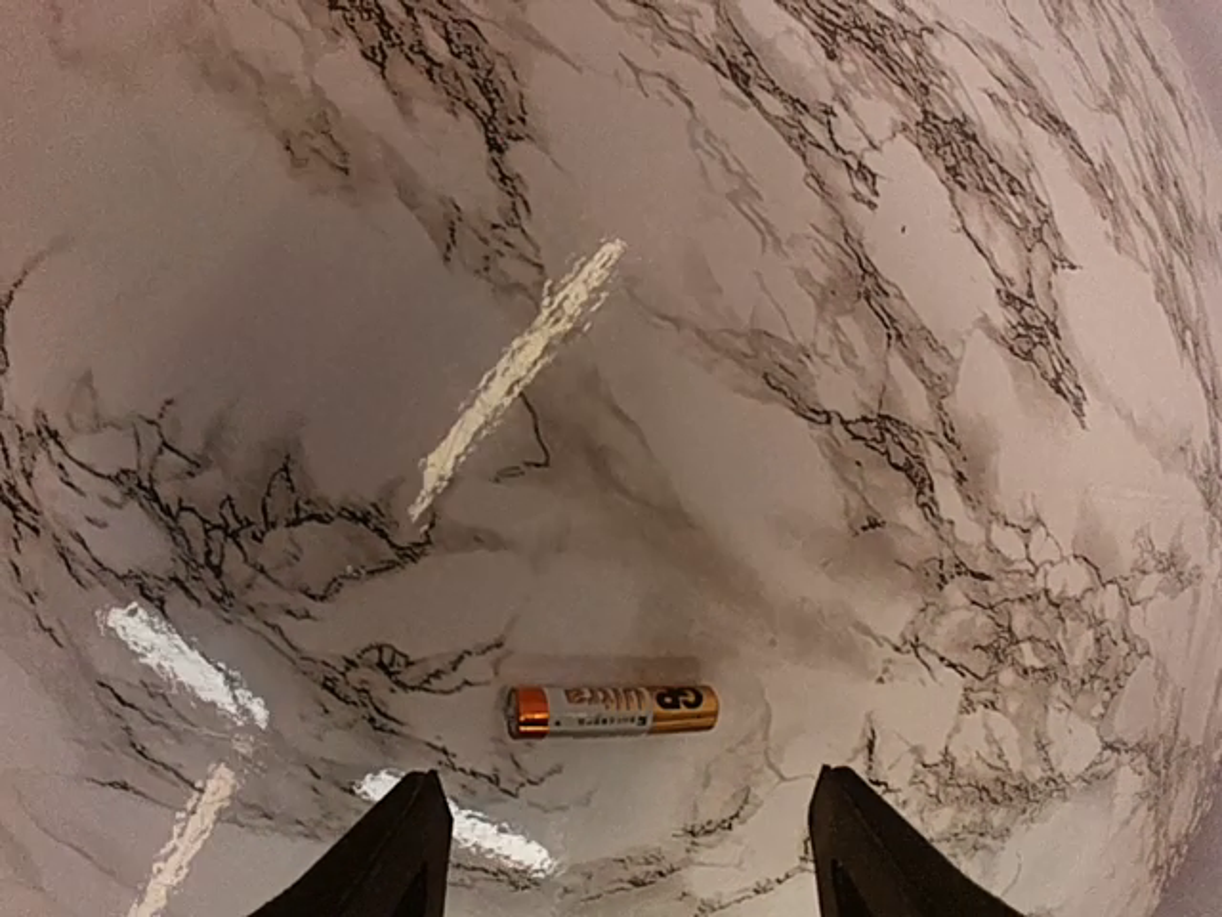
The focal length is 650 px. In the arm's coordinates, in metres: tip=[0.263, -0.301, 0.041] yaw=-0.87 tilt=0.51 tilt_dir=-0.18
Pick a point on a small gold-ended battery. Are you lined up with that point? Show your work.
Small gold-ended battery: at (541, 711)
Going straight down, the gripper lands at: (577, 739)
Error right in the image ≈ -0.006 m
Error up in the image ≈ 0.007 m
Image right, in the arm's axes = (cos(yaw), sin(yaw)) = (cos(-0.87), sin(-0.87)) = (0.645, -0.764)
Image up, in the arm's axes = (-sin(yaw), cos(yaw)) = (0.764, 0.645)
Move = error right × image right + error up × image up = -0.006 × (0.645, -0.764) + 0.007 × (0.764, 0.645) = (0.001, 0.009) m
Target = tip + move = (0.263, -0.301) + (0.001, 0.009) = (0.264, -0.292) m
Length of the move = √(0.001² + 0.009²) = 0.009 m
Lined up (within 0.02 m)? 0.009 < 0.02, so yes
